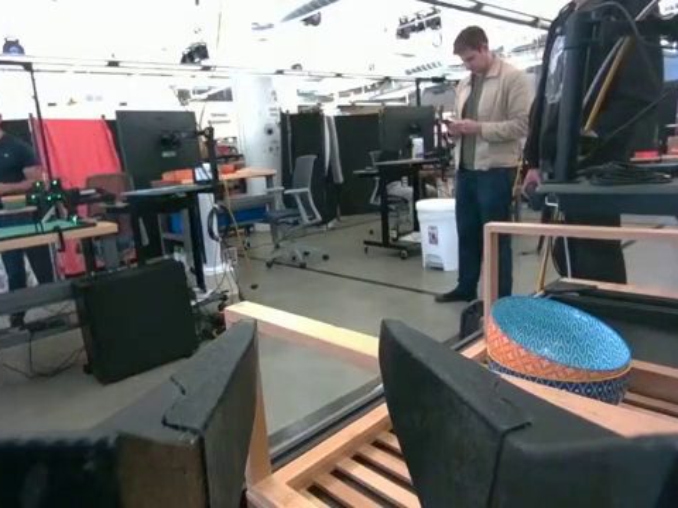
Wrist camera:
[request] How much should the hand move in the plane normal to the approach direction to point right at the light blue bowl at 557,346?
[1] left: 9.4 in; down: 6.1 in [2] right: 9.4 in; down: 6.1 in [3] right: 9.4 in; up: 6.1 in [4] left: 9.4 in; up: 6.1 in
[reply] 2
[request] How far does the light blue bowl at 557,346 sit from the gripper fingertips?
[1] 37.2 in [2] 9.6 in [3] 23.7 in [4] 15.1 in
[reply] 4
